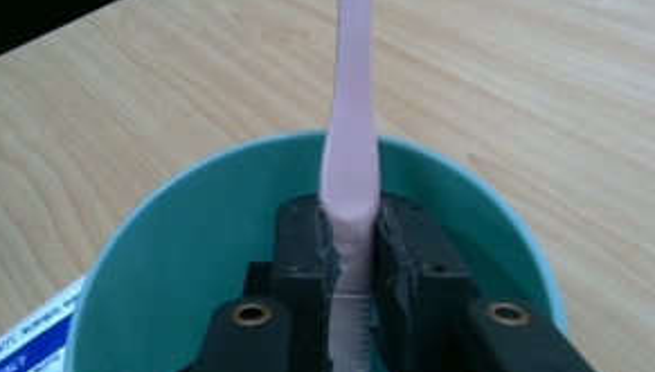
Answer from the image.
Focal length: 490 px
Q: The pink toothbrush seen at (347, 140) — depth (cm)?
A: 9.2 centimeters
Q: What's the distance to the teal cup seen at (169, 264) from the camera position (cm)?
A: 11.2 centimeters
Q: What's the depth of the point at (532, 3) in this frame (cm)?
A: 33.1 centimeters
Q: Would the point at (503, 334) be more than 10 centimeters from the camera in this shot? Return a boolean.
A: false
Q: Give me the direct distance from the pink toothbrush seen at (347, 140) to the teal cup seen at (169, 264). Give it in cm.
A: 5.2 centimeters
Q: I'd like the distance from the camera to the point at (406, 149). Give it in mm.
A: 90 millimeters
